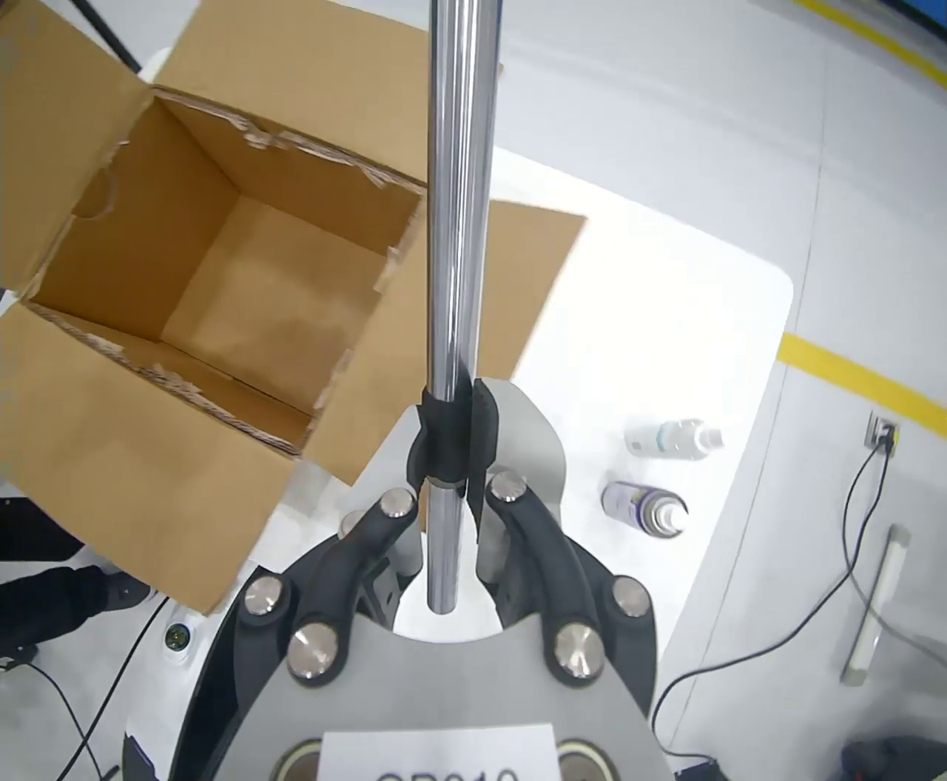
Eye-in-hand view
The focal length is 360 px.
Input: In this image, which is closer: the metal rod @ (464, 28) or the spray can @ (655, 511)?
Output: the metal rod
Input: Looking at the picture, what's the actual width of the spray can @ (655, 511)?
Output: ~40 millimetres
